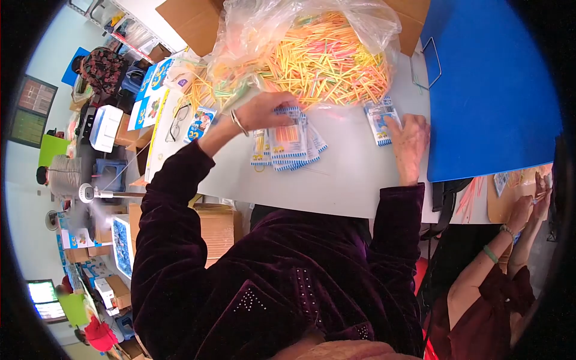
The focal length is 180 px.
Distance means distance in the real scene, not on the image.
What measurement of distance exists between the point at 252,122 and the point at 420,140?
0.295m

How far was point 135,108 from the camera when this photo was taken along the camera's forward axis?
837mm

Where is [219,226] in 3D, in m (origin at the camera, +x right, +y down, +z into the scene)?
(-0.230, 0.161, 0.586)

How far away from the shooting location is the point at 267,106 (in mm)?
284

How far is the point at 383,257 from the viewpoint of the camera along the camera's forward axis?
28.4 centimetres

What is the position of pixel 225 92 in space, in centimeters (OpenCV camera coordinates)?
(-15.3, -21.3, 40.0)

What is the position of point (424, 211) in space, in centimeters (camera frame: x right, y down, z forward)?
(28.6, 6.7, 30.1)

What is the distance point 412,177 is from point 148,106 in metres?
1.271

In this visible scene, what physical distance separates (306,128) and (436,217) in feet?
1.131

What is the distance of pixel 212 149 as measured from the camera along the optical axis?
28.4 cm

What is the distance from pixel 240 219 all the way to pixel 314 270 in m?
0.873

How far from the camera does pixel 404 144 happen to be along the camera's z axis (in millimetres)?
268

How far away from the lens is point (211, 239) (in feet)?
1.849

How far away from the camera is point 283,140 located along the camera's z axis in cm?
34.3

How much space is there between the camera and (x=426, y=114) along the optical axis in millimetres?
321

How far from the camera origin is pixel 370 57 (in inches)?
12.31

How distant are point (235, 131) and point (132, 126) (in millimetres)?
1106

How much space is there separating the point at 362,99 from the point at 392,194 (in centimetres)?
20.7

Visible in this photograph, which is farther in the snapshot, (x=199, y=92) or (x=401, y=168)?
(x=199, y=92)
